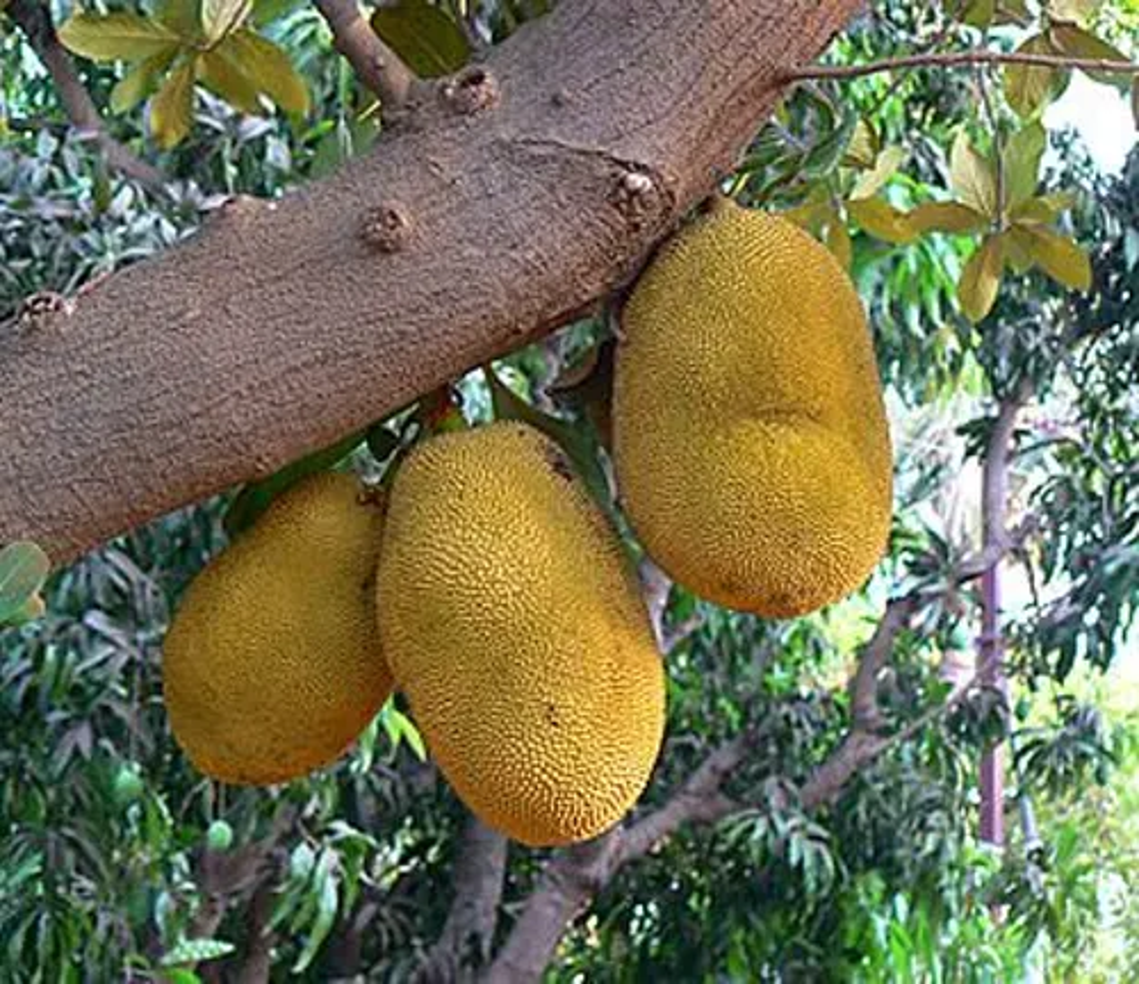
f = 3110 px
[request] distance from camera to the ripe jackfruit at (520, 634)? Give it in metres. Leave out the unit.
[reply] 2.63
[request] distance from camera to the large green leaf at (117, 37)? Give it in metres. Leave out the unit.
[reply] 2.95
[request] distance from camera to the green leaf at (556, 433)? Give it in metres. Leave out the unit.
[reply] 2.91
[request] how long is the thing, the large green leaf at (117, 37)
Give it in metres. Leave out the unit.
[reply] 0.11
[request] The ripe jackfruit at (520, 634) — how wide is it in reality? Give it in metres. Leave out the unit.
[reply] 0.22
